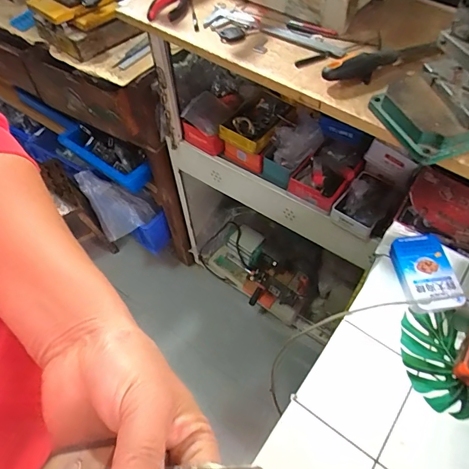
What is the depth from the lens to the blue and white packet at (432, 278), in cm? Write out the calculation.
Opposite edges: (408, 236), (440, 311)
Physical span parallel to the image plane ≈ 10.7 cm
Span in the image = √((440 - 408)² + (311 - 236)²) = 82 px
Focal length ≈ 380 px
Depth = focal length × physical span / span in the image = 380 × 10.7 / 82 = 49.6 cm
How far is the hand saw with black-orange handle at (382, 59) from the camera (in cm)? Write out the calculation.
Opposite edges: (321, 74), (440, 52)
Physical span parallel to the image plane ≈ 15.6 cm
Span in the image = √((440 - 321)² + (74 - 52)²) = 121 px
Depth = focal length × physical span / span in the image = 380 × 15.6 / 121 = 49.0 cm
